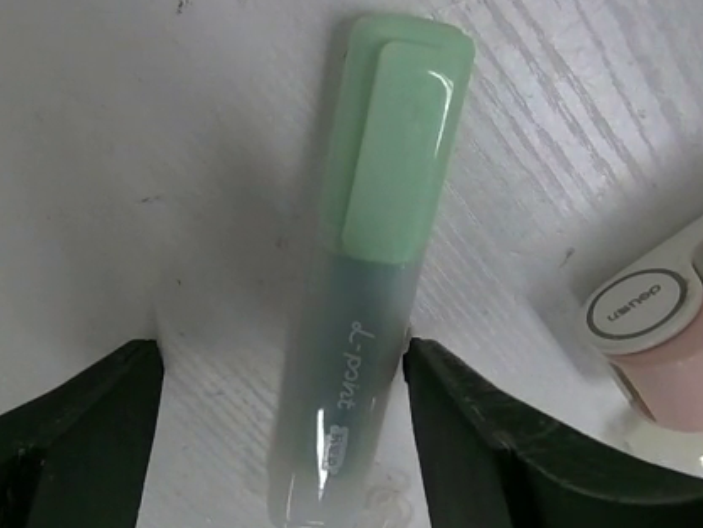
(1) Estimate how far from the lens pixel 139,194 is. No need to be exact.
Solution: 13 cm
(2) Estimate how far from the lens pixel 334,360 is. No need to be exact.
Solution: 14 cm
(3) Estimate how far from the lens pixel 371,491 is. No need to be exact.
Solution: 17 cm
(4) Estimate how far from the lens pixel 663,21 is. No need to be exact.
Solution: 13 cm
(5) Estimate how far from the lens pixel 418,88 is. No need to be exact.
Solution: 12 cm
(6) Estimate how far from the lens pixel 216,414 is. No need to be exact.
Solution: 15 cm
